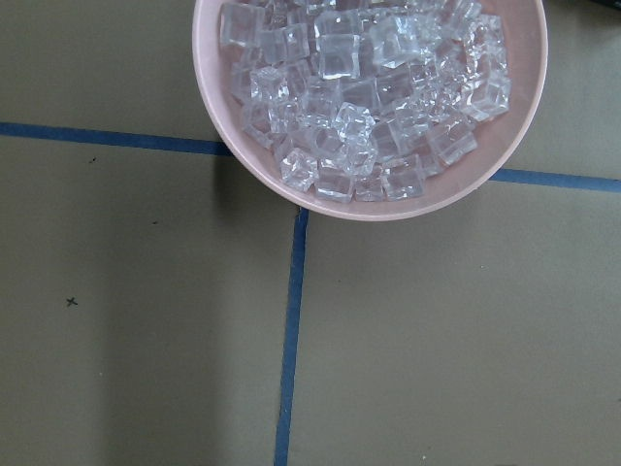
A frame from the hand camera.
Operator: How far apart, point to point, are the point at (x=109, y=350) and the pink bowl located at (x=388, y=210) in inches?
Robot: 9 inches
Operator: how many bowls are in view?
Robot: Just one
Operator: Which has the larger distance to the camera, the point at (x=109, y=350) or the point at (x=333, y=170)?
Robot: the point at (x=109, y=350)
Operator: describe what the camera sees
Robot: A pink bowl full of clear, ice-like cubes sits on a grey-brown surface marked with blue lines.
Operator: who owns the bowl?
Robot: I can't tell who owns it from the photo.
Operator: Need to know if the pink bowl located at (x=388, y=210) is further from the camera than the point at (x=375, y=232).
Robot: no
